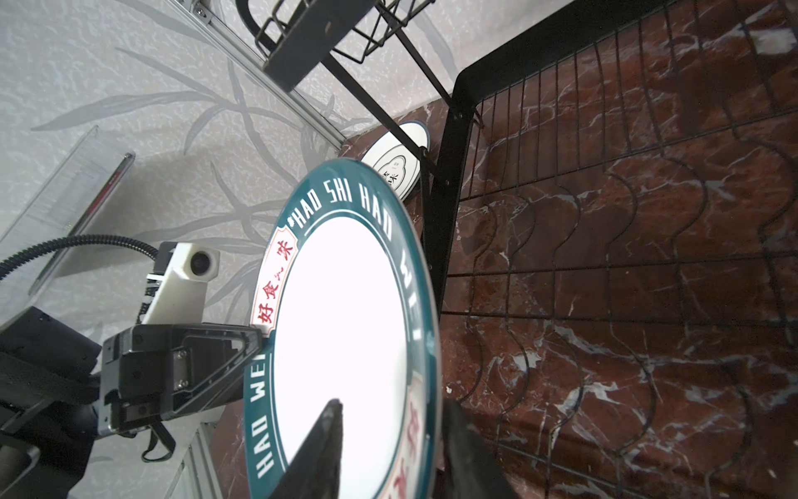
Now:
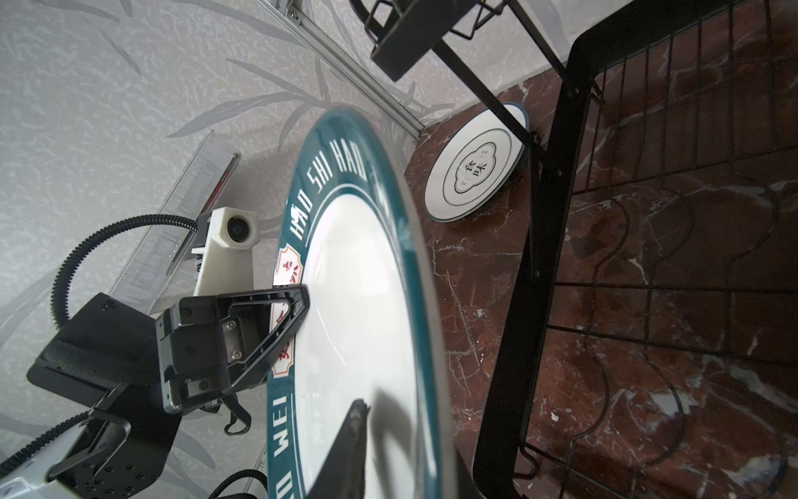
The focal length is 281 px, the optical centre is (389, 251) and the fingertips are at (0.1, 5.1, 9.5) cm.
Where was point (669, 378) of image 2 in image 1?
[523, 342]
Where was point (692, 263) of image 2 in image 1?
[535, 252]
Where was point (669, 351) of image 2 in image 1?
[524, 321]
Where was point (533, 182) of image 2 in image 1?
[425, 191]
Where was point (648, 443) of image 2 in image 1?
[511, 396]
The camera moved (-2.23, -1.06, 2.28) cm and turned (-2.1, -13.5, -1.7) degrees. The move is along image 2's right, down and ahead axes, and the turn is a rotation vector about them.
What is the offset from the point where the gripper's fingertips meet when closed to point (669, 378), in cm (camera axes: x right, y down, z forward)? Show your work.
Match in image 1: (523, 342)
Lens distortion: small
Corrected for the turn = (523, 342) rotated by (2.1, 13.5, 1.7) degrees = (611, 350)
Shift in x = 611 - 669 = -58 px
Pixels from centre = 611 - 389 = 222 px
Depth = (focal length * move right - pixels from centre * move ahead) / shift = (281 * (-2.23) - 222 * 2.28) / (-58) = (-626.63 - 506.16) / (-58) = -1132.79 / (-58) = 19.5 cm
Right of the camera ~ 19.6 cm
Down from the camera ~ 8.2 cm
From the fingertips = (right, down, depth) - fingertips = (19.6, 8.2, 19.5) - (0.1, 5.1, 9.5) = (19.5, 3.1, 10.0) cm
Is that point where the fingertips would close? no
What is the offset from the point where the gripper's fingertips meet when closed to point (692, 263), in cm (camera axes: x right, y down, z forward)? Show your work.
Match in image 1: (535, 252)
Lens distortion: small
Corrected for the turn = (535, 252) rotated by (2.1, 13.5, 1.7) degrees = (633, 247)
Shift in x = 633 - 692 = -59 px
Pixels from centre = 633 - 389 = 244 px
Depth = (focal length * move right - pixels from centre * move ahead) / shift = (281 * (-2.23) - 244 * 2.28) / (-59) = (-626.63 - 556.32) / (-59) = -1182.95 / (-59) = 20.1 cm
Right of the camera = (x - centre x) * depth / focal length = (692 - 389) * 20.1 / 281 = 21.7 cm
Down from the camera = (y - centre y) * depth / focal length = (263 - 251) * 20.1 / 281 = 0.9 cm
From the fingertips = (right, down, depth) - fingertips = (21.7, 0.9, 20.1) - (0.1, 5.1, 9.5) = (21.6, -4.2, 10.6) cm
Is that point where the fingertips would close? no
